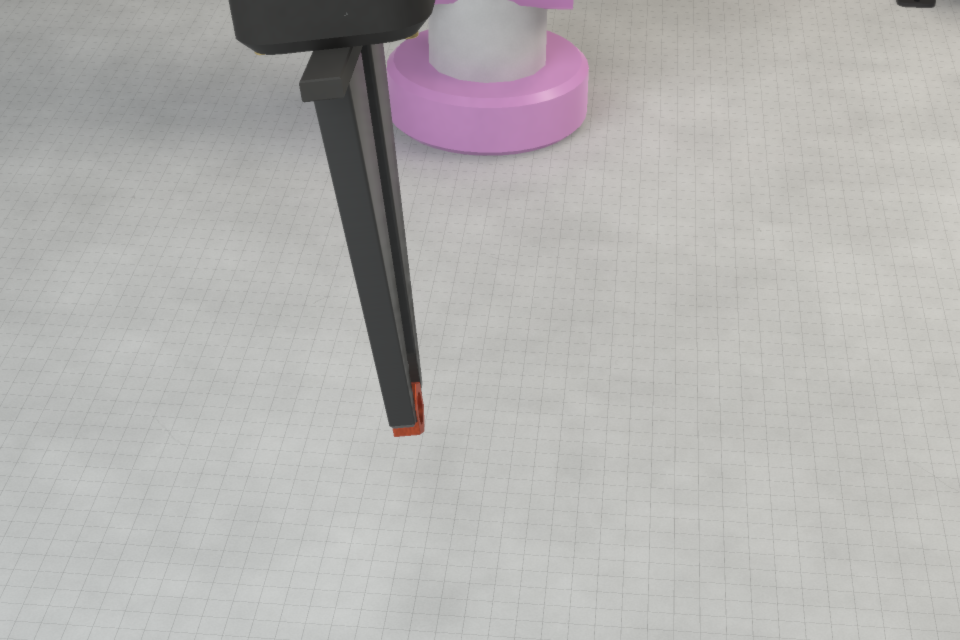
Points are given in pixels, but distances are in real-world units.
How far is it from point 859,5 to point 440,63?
33.3cm

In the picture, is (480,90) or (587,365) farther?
(480,90)

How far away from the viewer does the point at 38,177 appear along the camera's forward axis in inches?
40.23

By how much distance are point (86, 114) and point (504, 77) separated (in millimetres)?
244

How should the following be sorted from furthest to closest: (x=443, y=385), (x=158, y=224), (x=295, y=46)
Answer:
(x=158, y=224) → (x=443, y=385) → (x=295, y=46)

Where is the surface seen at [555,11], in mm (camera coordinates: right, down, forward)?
(49, -200, 1225)

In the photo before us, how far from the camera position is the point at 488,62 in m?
1.04

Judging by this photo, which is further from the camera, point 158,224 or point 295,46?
point 158,224

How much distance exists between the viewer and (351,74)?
1.683 ft

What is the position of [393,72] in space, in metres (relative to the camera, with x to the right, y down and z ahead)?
(-0.049, -0.139, 1.062)

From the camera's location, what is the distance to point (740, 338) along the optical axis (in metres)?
0.89

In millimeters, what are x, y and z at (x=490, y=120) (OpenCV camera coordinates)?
(6, -109, 1033)

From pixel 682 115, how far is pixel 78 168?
0.34 m

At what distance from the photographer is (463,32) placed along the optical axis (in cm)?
103.5

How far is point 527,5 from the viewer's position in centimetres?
102.8

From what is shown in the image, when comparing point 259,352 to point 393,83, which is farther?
point 393,83

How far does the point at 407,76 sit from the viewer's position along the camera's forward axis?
3.456 ft

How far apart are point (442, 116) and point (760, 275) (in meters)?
0.21

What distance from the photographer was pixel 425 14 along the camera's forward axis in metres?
0.52

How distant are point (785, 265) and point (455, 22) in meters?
0.23

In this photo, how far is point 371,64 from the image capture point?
557 millimetres

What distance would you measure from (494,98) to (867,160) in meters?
0.21

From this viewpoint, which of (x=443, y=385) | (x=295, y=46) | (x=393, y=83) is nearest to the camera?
(x=295, y=46)
